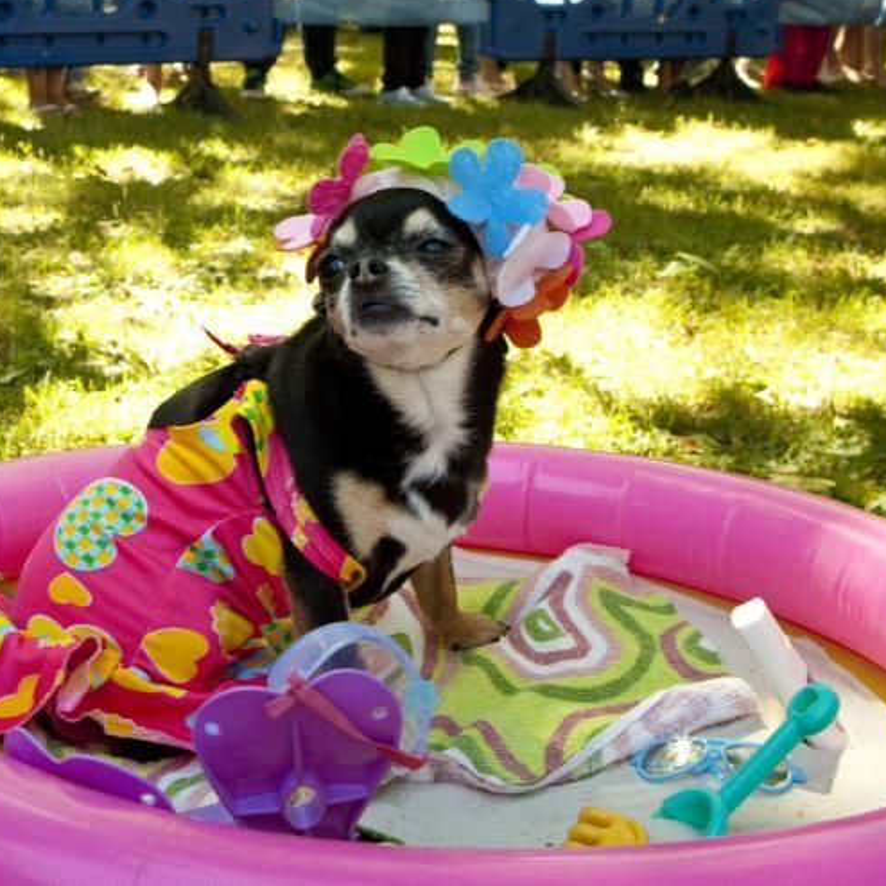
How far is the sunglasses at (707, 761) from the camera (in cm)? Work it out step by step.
Opposite edges: (628, 761), (805, 777)
Real size ≈ 30.0 cm
Apparent size = √((805 − 628)² + (777 − 761)²) = 178 px
Focal length ≈ 1740 px
Distance = focal length × real size ÷ apparent size = 1740 × 30.0 ÷ 178 = 293.3 cm
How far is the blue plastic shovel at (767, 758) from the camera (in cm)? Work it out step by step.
Opposite edges: (683, 827), (839, 699)
Real size ≈ 30.1 cm
Apparent size = √((839 − 683)² + (827 − 699)²) = 202 px
Distance = focal length × real size ÷ apparent size = 1740 × 30.1 ÷ 202 = 259.3 cm
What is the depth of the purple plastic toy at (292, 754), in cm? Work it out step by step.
Opposite edges: (196, 756), (417, 756)
Real size ≈ 31.3 cm
Apparent size = 417 − 196 = 221 px
Distance = focal length × real size ÷ apparent size = 1740 × 31.3 ÷ 221 = 246.4 cm
